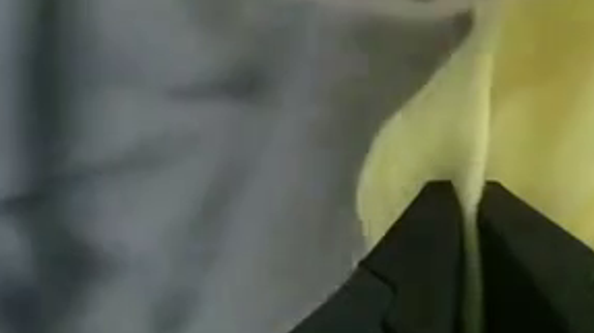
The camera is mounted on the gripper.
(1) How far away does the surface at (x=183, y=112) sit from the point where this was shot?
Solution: ~162mm
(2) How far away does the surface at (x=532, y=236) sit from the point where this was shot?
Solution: ~80mm
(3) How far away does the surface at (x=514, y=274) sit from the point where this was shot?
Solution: ~75mm
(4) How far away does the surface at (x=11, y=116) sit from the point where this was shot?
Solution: ~161mm
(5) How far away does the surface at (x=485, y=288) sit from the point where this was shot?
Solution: ~88mm
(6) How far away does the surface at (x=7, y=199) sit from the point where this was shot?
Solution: ~163mm
